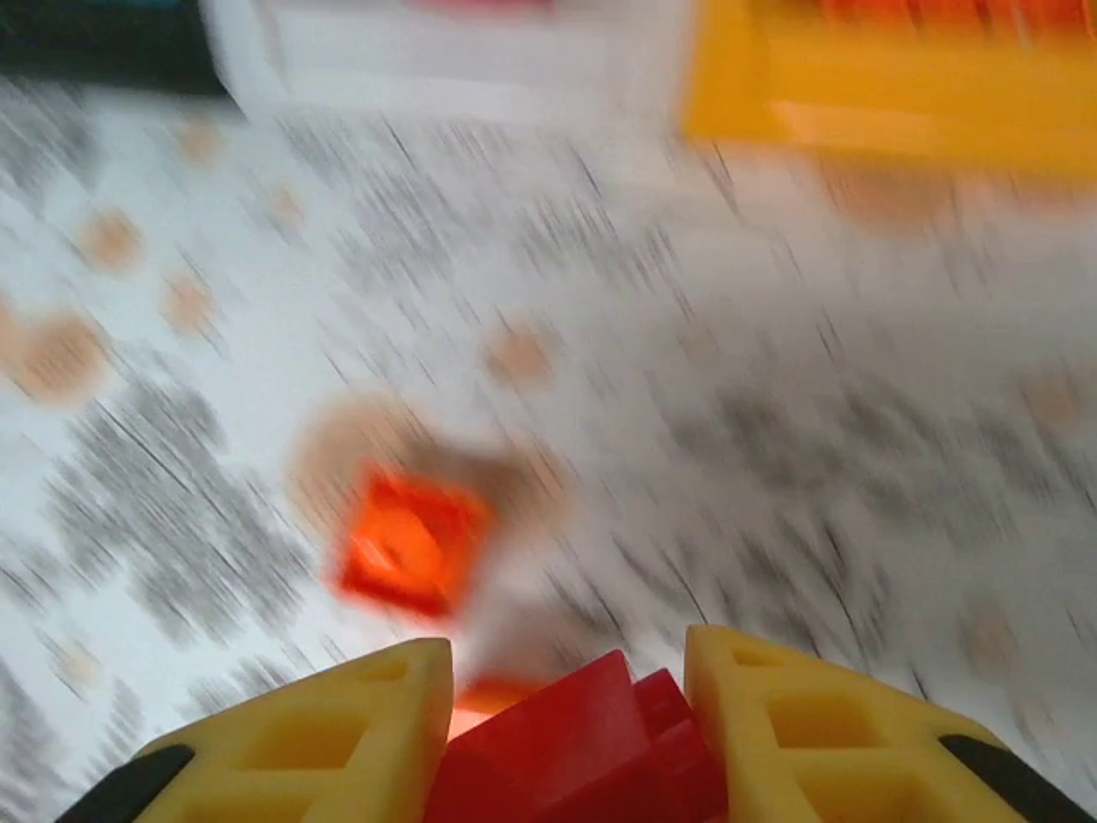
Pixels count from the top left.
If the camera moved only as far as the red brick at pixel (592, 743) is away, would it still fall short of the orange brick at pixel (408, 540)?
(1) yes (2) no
(1) yes
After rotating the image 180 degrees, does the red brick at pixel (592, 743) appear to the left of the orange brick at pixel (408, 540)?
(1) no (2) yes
(2) yes
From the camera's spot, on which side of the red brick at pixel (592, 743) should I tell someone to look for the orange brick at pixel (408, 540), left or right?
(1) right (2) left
(2) left
